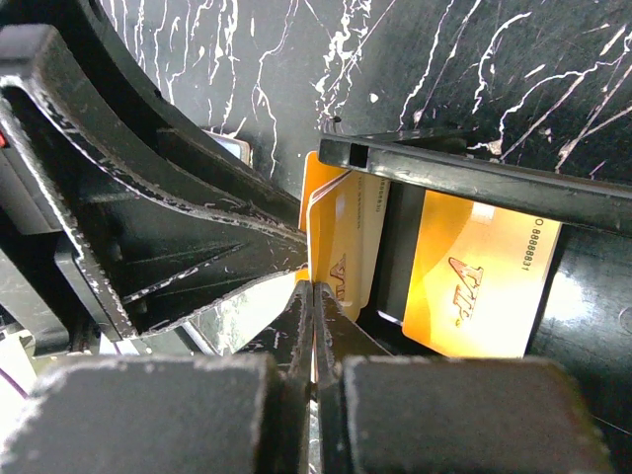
### gripper to the yellow card at x=484, y=256: go left or go right? Use a full sentence.
From the hand's current position, the yellow card at x=484, y=256 is to the right.

